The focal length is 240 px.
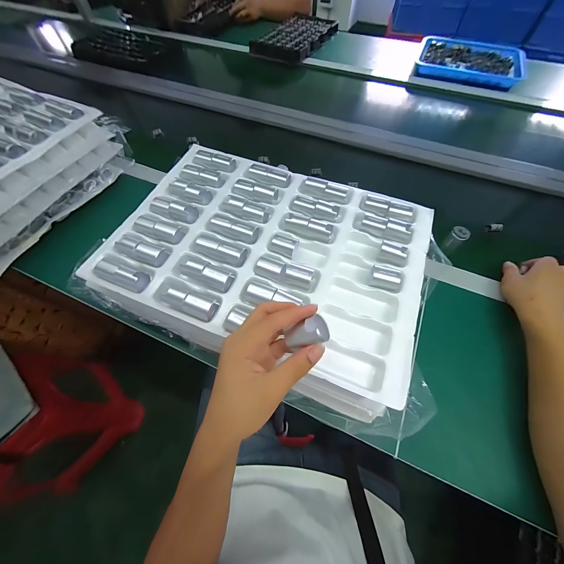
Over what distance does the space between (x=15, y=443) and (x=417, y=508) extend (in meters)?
1.186

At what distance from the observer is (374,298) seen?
327 millimetres

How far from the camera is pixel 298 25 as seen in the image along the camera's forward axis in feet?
3.099

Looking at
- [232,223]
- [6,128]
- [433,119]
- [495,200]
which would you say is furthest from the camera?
[433,119]

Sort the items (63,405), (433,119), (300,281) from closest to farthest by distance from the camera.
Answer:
(300,281) < (63,405) < (433,119)

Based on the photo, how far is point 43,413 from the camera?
0.631 meters

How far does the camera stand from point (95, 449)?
35.42 inches

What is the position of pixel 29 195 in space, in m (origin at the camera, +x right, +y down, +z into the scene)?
(-0.448, -0.154, 0.432)

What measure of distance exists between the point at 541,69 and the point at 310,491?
52.61 inches

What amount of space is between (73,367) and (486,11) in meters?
3.239

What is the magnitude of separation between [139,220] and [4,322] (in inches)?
25.06

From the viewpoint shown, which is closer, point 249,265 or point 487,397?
point 249,265

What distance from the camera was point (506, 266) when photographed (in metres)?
0.455

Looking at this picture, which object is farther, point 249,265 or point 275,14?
point 275,14

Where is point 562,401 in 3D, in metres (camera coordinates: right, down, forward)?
(0.349, 0.149, 0.303)

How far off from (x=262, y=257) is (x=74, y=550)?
1324mm

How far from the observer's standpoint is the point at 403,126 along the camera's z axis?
163.3 centimetres

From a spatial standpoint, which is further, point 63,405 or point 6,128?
point 63,405

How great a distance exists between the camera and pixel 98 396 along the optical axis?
0.890 m

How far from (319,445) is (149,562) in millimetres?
304

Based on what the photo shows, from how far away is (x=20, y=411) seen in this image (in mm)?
586

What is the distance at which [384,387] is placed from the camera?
10.63 inches

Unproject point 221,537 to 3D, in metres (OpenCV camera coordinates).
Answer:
(-0.072, 0.306, 0.292)
